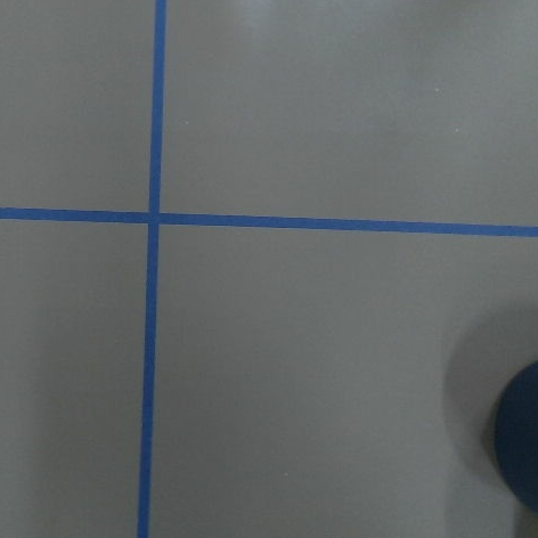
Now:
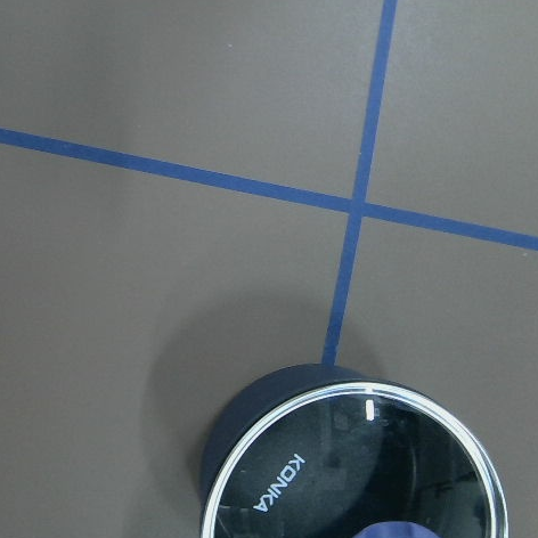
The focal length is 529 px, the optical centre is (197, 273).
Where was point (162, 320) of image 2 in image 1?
[446, 339]
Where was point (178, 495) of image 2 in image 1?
[479, 466]
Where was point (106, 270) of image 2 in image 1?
[400, 309]
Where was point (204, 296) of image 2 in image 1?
[472, 316]
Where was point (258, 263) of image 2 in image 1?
[504, 285]
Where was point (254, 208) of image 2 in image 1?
[495, 245]
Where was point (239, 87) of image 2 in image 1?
[469, 159]
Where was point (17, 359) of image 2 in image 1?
[350, 385]
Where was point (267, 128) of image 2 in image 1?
[493, 185]
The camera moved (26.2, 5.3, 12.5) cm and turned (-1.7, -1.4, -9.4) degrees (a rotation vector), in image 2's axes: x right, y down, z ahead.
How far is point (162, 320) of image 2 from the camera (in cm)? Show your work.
Same point in image 1: (446, 339)
Lens distortion: small
Corrected for the turn = (446, 339) rotated by (1.7, 1.4, 9.4) degrees = (448, 365)
Disparity in x = 448 - 162 = 286 px
Pixels from centre = 448 - 197 = 251 px
Depth = (focal length * move right - pixels from centre * move ahead) / disparity = (529 * 26.2 - 251 * 12.5) / 286 = (13859.8 - 3137.5) / 286 = 10722.3 / 286 = 37.5 cm
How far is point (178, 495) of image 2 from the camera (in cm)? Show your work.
Same point in image 1: (479, 466)
Lens distortion: small
Corrected for the turn = (479, 466) rotated by (1.7, 1.4, 9.4) degrees = (458, 495)
Disparity in x = 458 - 178 = 280 px
Pixels from centre = 458 - 197 = 261 px
Depth = (focal length * move right - pixels from centre * move ahead) / disparity = (529 * 26.2 - 261 * 12.5) / 280 = (13859.8 - 3262.5) / 280 = 10597.3 / 280 = 37.8 cm
